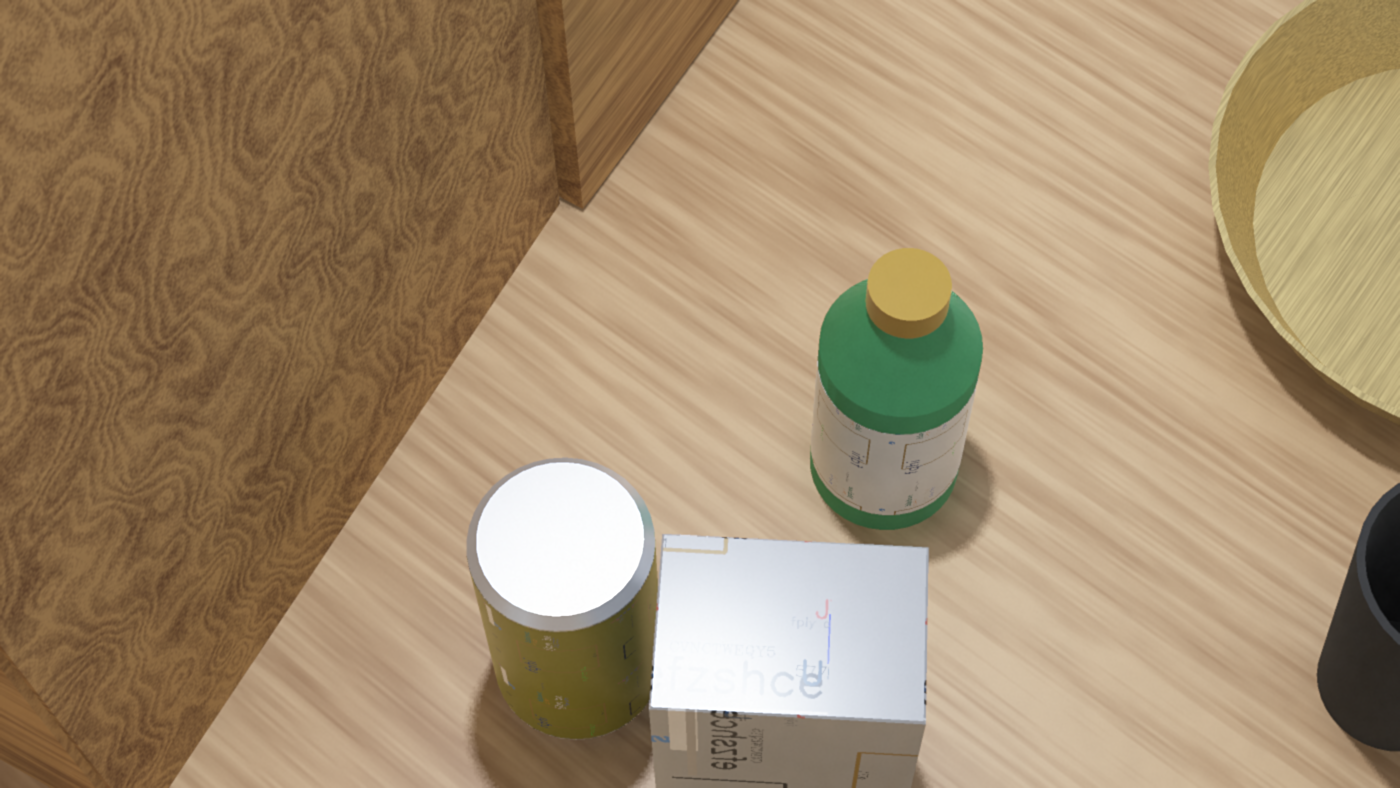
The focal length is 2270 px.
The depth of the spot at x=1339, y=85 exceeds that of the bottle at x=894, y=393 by 188 mm.
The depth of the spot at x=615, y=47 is 934 mm.
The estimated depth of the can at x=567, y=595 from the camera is 779 mm.
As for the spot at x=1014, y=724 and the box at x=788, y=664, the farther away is the spot at x=1014, y=724.
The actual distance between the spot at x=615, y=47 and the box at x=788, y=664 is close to 319 mm.
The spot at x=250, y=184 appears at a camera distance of 717 mm.
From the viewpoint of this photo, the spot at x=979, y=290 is 975 mm away.
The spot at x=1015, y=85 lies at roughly 1024 mm from the camera.
